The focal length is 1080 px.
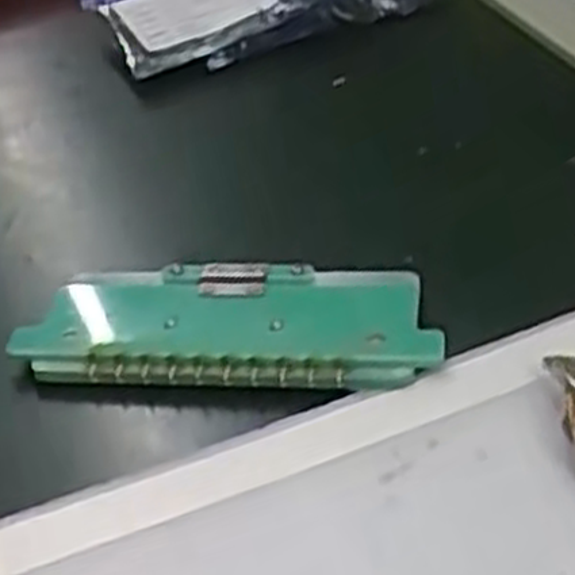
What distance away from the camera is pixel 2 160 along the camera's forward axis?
1.720ft

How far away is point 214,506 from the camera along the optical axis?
33.9cm

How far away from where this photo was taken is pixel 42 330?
40.5cm

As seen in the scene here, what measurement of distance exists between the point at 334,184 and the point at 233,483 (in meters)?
0.209

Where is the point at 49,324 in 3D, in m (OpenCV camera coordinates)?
(-0.090, 0.014, 0.407)

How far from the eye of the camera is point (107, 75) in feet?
1.858

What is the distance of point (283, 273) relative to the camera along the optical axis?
418 mm

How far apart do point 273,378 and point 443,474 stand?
0.072m

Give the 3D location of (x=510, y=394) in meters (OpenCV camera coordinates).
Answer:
(0.075, 0.036, 0.367)

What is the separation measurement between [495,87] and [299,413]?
26.7 centimetres

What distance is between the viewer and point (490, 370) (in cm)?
37.8

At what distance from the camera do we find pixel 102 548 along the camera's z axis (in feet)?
1.076

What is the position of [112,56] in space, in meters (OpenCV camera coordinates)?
(-0.092, -0.122, 0.573)

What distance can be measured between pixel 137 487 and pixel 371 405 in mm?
84

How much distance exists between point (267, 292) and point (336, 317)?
31mm

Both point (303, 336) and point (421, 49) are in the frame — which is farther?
point (421, 49)

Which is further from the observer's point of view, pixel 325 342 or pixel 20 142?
pixel 20 142

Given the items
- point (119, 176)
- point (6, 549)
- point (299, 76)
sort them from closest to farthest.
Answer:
point (6, 549)
point (119, 176)
point (299, 76)

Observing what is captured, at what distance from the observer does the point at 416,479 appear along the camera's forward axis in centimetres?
34.3

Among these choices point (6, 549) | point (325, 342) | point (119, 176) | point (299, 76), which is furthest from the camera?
point (299, 76)

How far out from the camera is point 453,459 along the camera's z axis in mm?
346

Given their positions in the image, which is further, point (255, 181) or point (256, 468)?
point (255, 181)

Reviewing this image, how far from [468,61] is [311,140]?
10.6 cm
